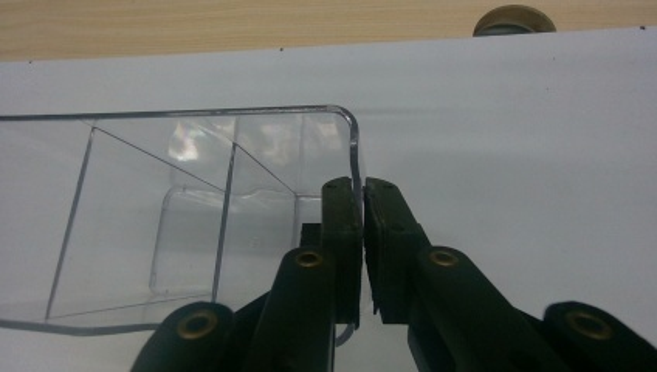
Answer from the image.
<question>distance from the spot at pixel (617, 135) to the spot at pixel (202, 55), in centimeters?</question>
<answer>24.5 centimeters.</answer>
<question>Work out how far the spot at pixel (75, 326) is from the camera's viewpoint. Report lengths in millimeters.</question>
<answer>204 millimeters.</answer>
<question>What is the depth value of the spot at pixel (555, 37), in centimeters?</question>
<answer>18.2 centimeters.</answer>
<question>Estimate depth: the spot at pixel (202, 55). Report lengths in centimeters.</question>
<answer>22.7 centimeters.</answer>
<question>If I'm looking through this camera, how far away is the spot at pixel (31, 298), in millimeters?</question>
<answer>209 millimeters.</answer>
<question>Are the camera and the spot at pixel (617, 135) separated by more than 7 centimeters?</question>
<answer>Yes.</answer>
